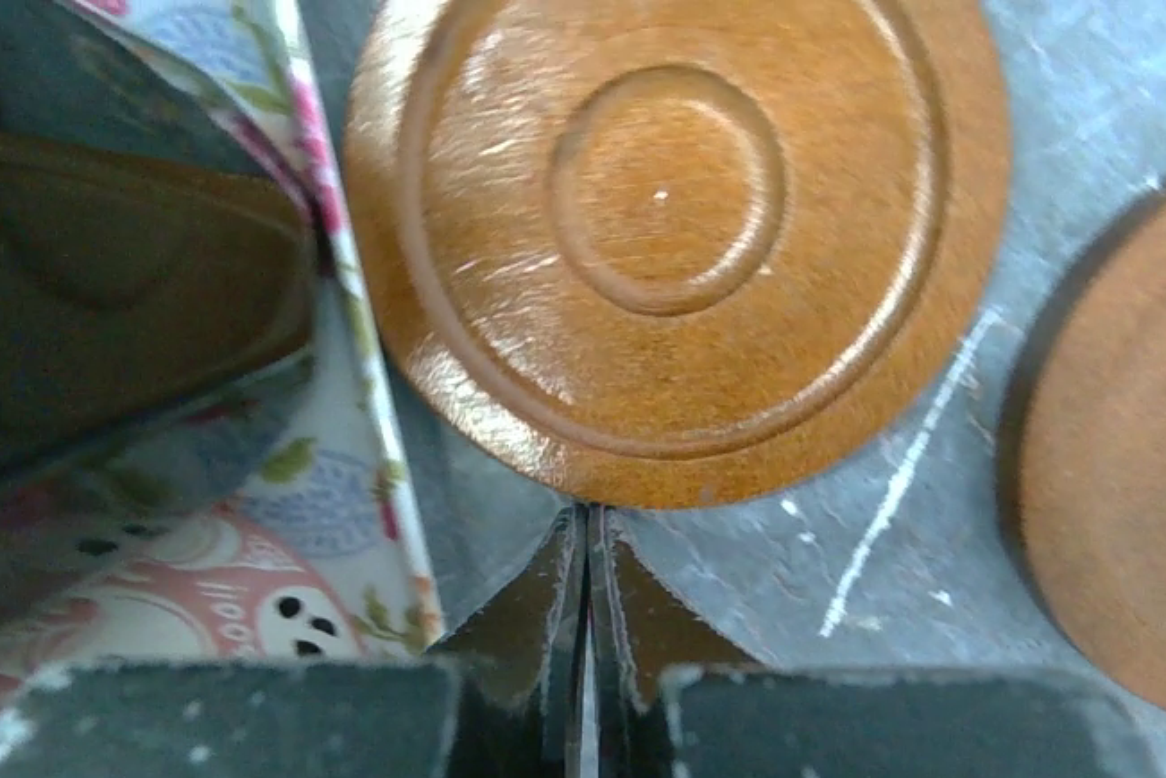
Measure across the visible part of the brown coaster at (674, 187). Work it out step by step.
Physical span ≈ 10.6 cm
Opposite edges: (362, 253), (991, 253)
Span in pixels = 991 - 362 = 629 px
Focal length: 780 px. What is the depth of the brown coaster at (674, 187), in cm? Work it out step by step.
Distance from the camera = focal length × physical span / span in pixels = 780 × 10.6 / 629 = 13.1 cm
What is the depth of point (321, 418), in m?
0.153
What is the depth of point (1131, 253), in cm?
12.3
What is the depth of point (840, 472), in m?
0.146
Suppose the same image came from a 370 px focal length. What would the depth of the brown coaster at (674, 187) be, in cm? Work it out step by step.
Distance from the camera = focal length × physical span / span in pixels = 370 × 10.6 / 629 = 6.2 cm
